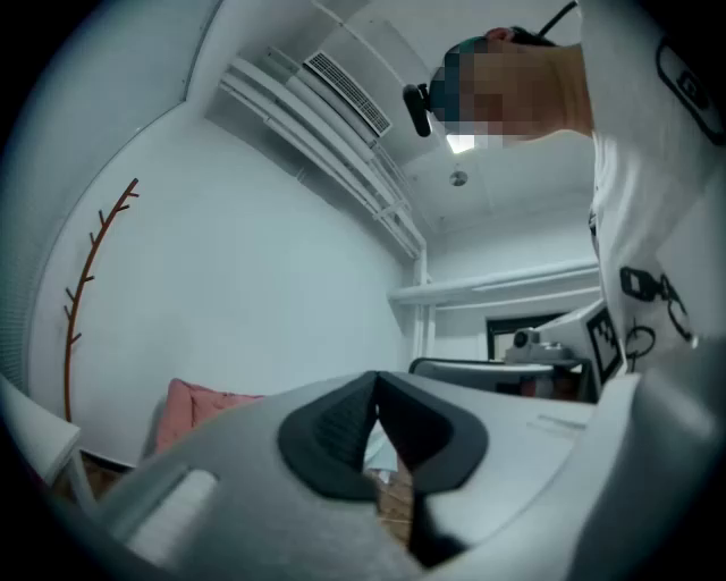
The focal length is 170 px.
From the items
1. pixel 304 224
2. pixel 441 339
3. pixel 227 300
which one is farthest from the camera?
pixel 441 339

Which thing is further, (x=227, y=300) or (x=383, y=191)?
(x=383, y=191)

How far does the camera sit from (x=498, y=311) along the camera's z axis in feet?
5.835

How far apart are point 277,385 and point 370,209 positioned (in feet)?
6.272

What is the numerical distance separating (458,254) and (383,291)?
1165mm

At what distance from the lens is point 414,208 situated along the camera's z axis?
211.8 centimetres

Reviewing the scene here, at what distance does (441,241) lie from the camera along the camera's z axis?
2.413 meters

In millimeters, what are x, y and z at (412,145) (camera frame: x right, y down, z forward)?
(508, -1611, 1543)

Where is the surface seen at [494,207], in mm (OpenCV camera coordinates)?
(1762, -1151, 1915)

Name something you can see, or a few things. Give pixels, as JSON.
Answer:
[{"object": "pink chair", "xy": [187, 409]}, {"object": "thin coat stand", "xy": [81, 285]}]

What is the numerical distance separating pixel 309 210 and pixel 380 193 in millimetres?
744

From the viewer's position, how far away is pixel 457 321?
2.047 m

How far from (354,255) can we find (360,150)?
1067 mm

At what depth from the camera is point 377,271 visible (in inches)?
85.91

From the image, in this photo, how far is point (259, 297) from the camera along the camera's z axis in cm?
112.0

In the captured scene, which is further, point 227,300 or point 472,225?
point 472,225

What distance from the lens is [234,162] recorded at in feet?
3.274

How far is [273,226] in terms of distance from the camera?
1.254 metres
